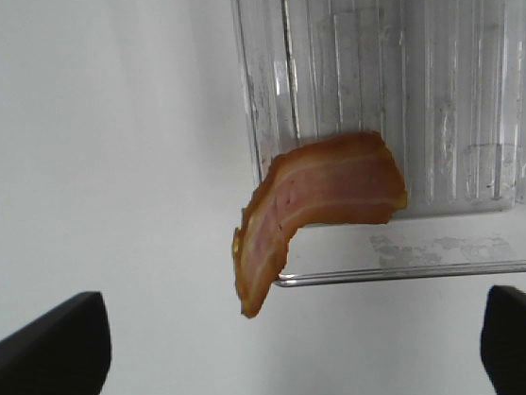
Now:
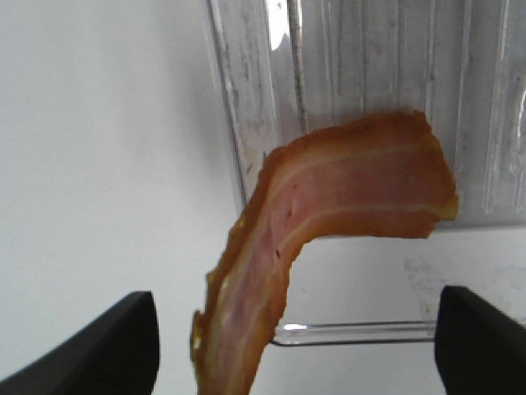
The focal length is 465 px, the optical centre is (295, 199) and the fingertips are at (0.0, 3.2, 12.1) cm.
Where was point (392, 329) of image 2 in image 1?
[359, 274]
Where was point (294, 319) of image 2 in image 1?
[291, 272]
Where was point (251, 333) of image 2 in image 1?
[264, 267]
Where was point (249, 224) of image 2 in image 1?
[265, 191]
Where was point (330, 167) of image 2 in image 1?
[317, 171]
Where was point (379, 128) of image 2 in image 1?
[349, 143]
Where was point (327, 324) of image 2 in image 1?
[314, 274]
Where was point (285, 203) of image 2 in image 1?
[285, 193]
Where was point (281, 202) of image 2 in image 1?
[283, 192]
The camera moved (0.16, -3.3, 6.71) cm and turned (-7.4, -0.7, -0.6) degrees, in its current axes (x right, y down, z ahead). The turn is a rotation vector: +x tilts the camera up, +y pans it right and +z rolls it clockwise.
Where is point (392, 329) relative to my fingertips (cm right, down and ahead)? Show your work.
Same point in image 1: (359, 274)
Lens distortion: small
Without the rotation = (359, 274) rotated by (7.4, 0.7, 0.6) degrees = (364, 214)
Disparity in y = 214 − 329 = -115 px
Pixels from centre = 214 − 199 = 15 px
Depth = (focal length × move down − pixels from centre × move ahead) / disparity = (465 × (-3.3) − 15 × 6.71) / (-115) = (-1534.5 − 100.65) / (-115) = -1635.15 / (-115) = 14.2 cm
Right of the camera = (x − centre x) × depth / focal length = (392 − 295) × 14.2 / 465 = 3.0 cm
Down from the camera = (y − centre y) × depth / focal length = (329 − 199) × 14.2 / 465 = 4.0 cm
From the fingertips = (right, down, depth) − fingertips = (3.0, 4.0, 14.2) − (0.0, 3.2, 12.1) = (3.0, 0.8, 2.1) cm
Would the fingertips close on that exact spot? no
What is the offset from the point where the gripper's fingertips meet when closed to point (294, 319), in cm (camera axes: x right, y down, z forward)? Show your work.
Same point in image 1: (291, 272)
Lens distortion: small
Without the rotation = (291, 272) rotated by (7.4, 0.7, 0.6) degrees = (296, 211)
Disparity in y = 211 − 319 = -108 px
Pixels from centre = 211 − 199 = 12 px
Depth = (focal length × move down − pixels from centre × move ahead) / disparity = (465 × (-3.3) − 12 × 6.71) / (-108) = (-1534.5 − 80.52) / (-108) = -1615.02 / (-108) = 15.0 cm
Right of the camera = (x − centre x) × depth / focal length = (294 − 295) × 15.0 / 465 = 0.0 cm
Down from the camera = (y − centre y) × depth / focal length = (319 − 199) × 15.0 / 465 = 3.9 cm
From the fingertips = (right, down, depth) − fingertips = (0.0, 3.9, 15.0) − (0.0, 3.2, 12.1) = (0.0, 0.7, 2.9) cm
Would the fingertips close on that exact spot? no
